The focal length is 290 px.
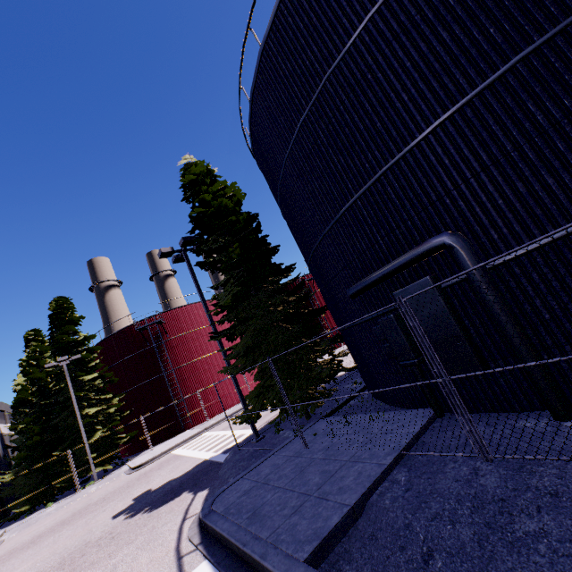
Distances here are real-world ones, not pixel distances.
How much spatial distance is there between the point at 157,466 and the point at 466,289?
2024cm

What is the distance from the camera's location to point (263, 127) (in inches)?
430

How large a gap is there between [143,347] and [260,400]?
22565 millimetres

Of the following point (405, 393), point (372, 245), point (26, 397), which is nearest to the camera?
point (372, 245)

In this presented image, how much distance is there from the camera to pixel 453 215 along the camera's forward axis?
6.09m

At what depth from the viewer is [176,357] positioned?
2995cm

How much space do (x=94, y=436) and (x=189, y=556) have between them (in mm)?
23091

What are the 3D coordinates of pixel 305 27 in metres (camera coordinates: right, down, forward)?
(0.52, -7.06, 7.81)

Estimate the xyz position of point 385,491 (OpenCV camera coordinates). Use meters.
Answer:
(1.89, 3.88, 5.41)

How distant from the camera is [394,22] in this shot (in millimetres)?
6258

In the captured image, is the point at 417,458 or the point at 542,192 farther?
the point at 417,458

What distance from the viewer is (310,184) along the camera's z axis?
9328 mm

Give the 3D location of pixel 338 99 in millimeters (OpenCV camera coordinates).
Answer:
(1374, -4897, 7516)

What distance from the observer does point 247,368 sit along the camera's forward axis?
11.5 metres

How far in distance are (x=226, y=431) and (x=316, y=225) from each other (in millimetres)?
15941

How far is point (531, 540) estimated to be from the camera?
3.60m

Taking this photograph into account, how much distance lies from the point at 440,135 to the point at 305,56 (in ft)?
15.4

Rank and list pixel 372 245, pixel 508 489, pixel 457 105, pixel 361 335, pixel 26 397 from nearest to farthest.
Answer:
1. pixel 508 489
2. pixel 457 105
3. pixel 372 245
4. pixel 361 335
5. pixel 26 397

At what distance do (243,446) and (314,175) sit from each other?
11.9m

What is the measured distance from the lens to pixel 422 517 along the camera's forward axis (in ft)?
14.6

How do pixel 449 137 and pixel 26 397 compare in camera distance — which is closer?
pixel 449 137

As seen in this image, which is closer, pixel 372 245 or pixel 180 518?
pixel 372 245

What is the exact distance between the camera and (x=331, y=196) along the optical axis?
8617 millimetres
